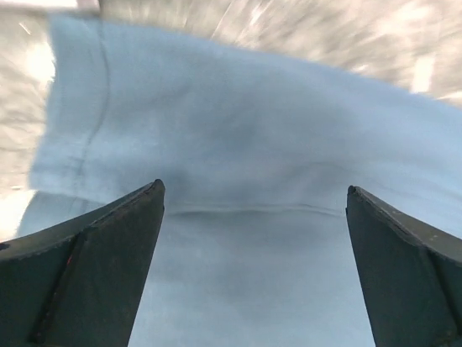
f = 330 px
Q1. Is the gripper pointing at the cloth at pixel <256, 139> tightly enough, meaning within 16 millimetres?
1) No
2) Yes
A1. 1

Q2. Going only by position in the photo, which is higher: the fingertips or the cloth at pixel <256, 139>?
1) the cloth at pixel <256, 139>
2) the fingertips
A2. 1

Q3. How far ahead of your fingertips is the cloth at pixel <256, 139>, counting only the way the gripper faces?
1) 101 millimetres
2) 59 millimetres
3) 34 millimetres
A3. 2

